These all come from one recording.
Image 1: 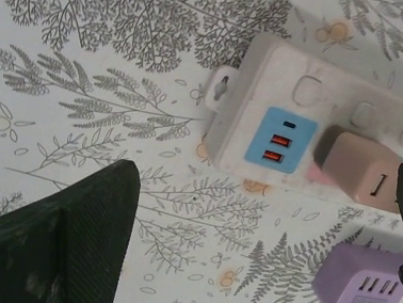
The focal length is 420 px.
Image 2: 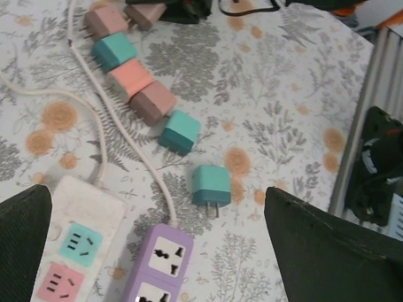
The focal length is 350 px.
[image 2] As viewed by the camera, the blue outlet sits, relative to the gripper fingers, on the left.
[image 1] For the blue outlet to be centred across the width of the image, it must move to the left.
